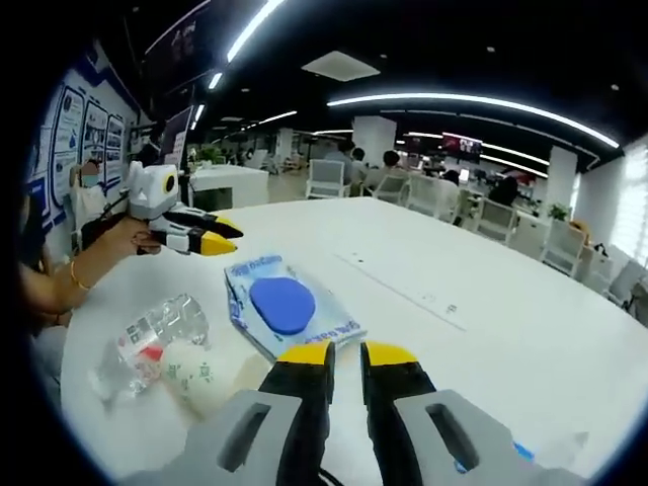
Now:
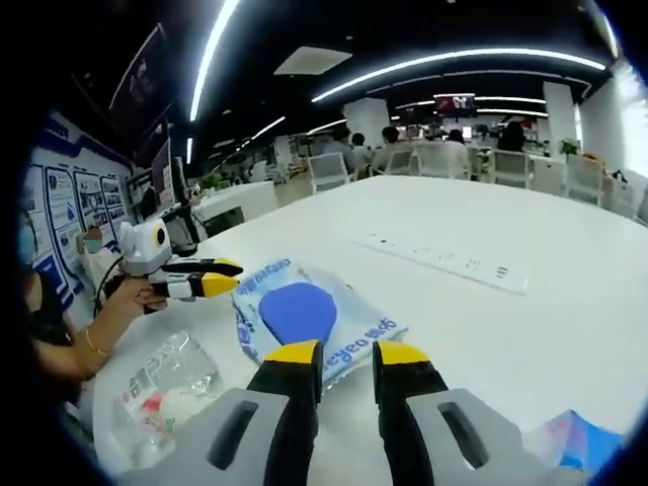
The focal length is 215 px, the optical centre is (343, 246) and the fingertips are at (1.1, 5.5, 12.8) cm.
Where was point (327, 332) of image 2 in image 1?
[305, 322]
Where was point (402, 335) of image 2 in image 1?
[363, 335]
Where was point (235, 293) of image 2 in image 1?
[230, 272]
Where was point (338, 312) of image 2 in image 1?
[316, 309]
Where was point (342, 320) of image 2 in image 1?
[319, 315]
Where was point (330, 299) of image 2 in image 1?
[311, 297]
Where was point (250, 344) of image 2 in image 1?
[240, 318]
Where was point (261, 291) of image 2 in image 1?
[253, 276]
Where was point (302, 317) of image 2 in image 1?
[286, 307]
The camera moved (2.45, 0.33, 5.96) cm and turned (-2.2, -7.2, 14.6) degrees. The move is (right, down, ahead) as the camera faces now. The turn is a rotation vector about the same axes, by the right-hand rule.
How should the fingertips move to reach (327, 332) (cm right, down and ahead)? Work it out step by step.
Same point in image 1: (305, 322)
Lens distortion: small
With the camera's turn undone = (305, 322) rotated by (2.2, 7.2, -14.6) degrees = (351, 316)
Parallax in x = 351 − 327 = 24 px
Pixels from centre = 351 − 343 = 8 px
Depth = (focal length × move right − pixels from centre × move ahead) ÷ parallax = (215 × 2.45 − 8 × 5.96) ÷ 24 = (526.75 − 47.68) ÷ 24 = 479.07 ÷ 24 = 20.0 cm
Right of the camera ≈ -1.5 cm
Down from the camera ≈ 8.6 cm
From the fingertips = (right, down, depth) − fingertips = (-1.5, 8.6, 20.0) − (1.1, 5.5, 12.8) = (-2.6, 3.1, 7.2) cm
Between the fingers? no
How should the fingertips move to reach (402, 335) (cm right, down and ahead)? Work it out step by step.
Same point in image 1: (363, 335)
Lens distortion: too large to triangulate
Depth ≈ 18.8 cm
Right of the camera ≈ 5.7 cm
Down from the camera ≈ 8.6 cm
From the fingertips = (right, down, depth) − fingertips = (5.7, 8.6, 18.8) − (1.1, 5.5, 12.8) = (4.6, 3.1, 6.0) cm
Between the fingers? no
